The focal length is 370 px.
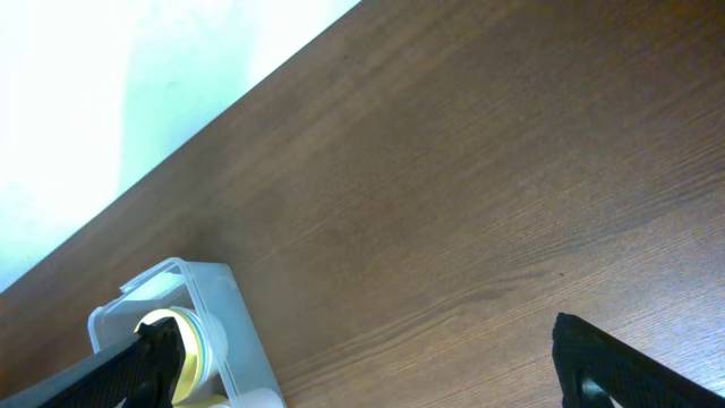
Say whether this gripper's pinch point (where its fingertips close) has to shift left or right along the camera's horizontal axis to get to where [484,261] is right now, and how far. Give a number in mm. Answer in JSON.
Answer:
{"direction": "right", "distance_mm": 140}

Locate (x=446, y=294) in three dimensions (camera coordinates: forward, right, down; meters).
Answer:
(0.422, 0.101, 0.105)

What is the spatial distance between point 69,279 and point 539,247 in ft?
2.56

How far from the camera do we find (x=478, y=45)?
44.1 cm

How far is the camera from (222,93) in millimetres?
545

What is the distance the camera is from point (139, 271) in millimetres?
604

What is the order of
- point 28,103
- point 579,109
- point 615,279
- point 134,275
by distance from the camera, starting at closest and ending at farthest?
point 615,279 → point 579,109 → point 28,103 → point 134,275

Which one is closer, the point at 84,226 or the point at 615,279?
the point at 615,279

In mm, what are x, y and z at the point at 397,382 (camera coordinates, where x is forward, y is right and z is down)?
(432, 45, 212)

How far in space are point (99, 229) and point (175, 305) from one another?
247mm

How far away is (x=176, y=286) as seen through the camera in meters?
0.52

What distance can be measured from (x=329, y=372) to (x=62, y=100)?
0.46 metres

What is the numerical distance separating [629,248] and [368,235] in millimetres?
277

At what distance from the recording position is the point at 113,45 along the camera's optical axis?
407mm

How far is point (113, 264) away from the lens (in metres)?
0.63

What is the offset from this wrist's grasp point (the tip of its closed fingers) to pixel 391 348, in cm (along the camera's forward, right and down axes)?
(34.4, 3.9, 13.9)

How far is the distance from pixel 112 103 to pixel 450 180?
44.1 centimetres

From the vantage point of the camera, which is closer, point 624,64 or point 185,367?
point 624,64

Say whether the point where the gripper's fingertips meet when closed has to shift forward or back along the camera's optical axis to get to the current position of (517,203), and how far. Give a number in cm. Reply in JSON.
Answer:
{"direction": "forward", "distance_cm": 31.1}

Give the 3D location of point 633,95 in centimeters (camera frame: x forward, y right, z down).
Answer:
(37.6, 28.4, -11.0)

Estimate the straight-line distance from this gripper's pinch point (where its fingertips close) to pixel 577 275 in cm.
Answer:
36.3

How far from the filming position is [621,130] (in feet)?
1.24

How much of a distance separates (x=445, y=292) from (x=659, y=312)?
7.97 inches

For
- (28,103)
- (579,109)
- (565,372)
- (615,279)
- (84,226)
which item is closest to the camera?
(565,372)

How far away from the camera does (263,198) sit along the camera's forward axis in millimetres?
530

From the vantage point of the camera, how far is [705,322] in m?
0.34

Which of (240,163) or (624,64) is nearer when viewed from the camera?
(624,64)
